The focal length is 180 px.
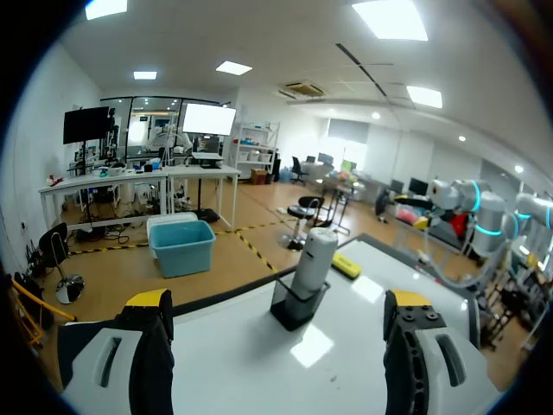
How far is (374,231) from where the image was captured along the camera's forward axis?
313.7cm

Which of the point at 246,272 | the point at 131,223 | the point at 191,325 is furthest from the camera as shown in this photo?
the point at 131,223

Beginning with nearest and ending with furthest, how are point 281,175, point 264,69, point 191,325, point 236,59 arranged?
point 191,325 < point 236,59 < point 264,69 < point 281,175

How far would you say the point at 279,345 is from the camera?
265 mm

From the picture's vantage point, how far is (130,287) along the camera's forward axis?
0.992 metres

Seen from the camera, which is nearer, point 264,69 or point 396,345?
point 396,345

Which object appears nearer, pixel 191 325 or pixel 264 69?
pixel 191 325

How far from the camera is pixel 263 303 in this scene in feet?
1.176

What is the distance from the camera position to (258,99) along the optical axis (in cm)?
428.0

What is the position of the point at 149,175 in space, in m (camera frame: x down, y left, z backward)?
(-0.350, 1.179, -1.318)

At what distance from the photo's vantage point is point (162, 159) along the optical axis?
2.220 metres

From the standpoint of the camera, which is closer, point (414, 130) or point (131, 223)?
point (131, 223)

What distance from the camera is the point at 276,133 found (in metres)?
4.785

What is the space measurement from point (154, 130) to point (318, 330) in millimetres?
3008

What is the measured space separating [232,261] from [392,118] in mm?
4552

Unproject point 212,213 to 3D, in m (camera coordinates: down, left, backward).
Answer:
(0.002, 0.923, -2.380)

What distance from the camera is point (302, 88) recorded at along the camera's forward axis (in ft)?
11.316

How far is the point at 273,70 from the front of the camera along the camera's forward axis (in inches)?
106.70

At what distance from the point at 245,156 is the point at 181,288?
3824 millimetres

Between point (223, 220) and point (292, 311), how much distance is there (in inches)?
87.29

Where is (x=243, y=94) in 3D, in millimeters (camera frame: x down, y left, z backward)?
(-3147, 990, -4025)

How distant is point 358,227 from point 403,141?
2697 millimetres

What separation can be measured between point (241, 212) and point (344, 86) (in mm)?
3156
